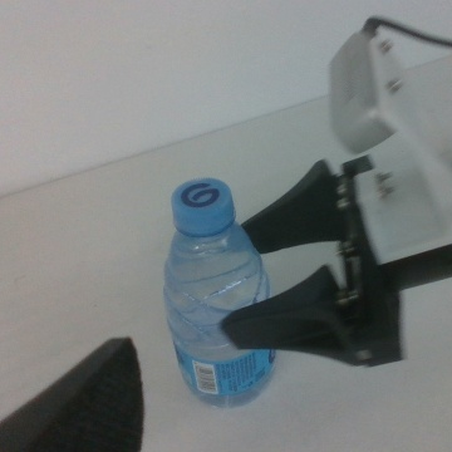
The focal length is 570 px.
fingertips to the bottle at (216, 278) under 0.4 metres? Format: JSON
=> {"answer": true}
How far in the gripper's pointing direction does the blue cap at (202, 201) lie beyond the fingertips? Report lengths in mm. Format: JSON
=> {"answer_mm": 178}
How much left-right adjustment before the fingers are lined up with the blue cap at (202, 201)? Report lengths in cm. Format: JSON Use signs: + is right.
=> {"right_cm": -5.5}
